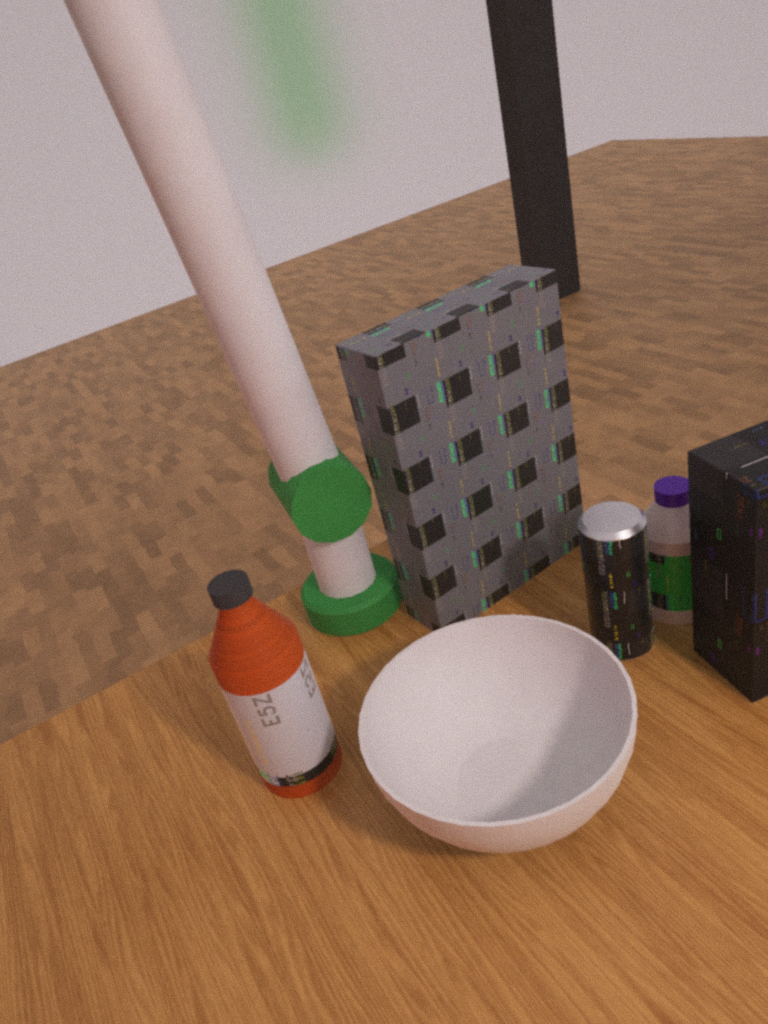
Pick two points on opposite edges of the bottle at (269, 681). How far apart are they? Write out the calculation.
Actual size ≈ 6.6 cm
Endpoints: (226, 698), (310, 667)
Size in the image = √((310 − 226)² + (698 − 667)²) = 90 px
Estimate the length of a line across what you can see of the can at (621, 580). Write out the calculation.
Actual size ≈ 5.1 cm
Endpoints: (584, 583), (650, 578)
Size in the image = √((650 − 584)² + (583 − 578)²) = 66 px
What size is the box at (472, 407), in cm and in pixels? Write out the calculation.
Actual size ≈ 29.3 cm
Endpoints: (442, 296), (520, 585)
Size in the image = √((520 − 442)² + (585 − 296)²) = 299 px
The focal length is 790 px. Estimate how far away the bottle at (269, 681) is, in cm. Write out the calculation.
Depth = focal length × actual size / size in the image = 790 × 6.6 / 90 = 57.9 cm
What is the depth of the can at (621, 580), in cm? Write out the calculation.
Depth = focal length × actual size / size in the image = 790 × 5.1 / 66 = 61.0 cm
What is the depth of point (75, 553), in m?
2.419
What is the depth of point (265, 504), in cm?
240.8
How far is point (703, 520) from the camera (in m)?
0.581
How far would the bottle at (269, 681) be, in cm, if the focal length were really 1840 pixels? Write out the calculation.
Depth = focal length × actual size / size in the image = 1840 × 6.6 / 90 = 134.9 cm
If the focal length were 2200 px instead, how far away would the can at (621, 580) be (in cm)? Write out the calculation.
Depth = focal length × actual size / size in the image = 2200 × 5.1 / 66 = 170.0 cm
